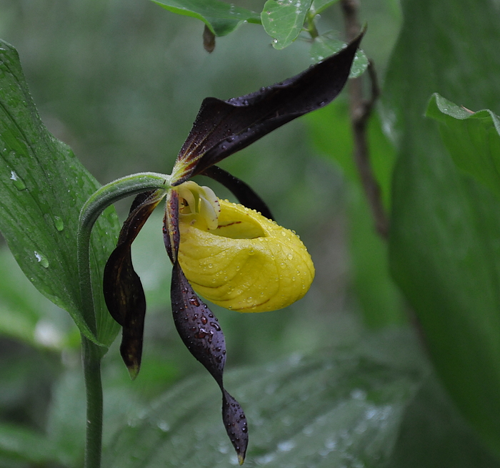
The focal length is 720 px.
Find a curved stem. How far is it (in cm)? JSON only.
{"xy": [90, 220], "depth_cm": 16.7}
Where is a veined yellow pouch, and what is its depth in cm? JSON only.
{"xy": [244, 260], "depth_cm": 17.6}
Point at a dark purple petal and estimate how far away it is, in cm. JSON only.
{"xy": [206, 351], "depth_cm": 16.7}
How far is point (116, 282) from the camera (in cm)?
17.4
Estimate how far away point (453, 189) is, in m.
0.222
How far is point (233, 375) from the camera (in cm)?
26.0
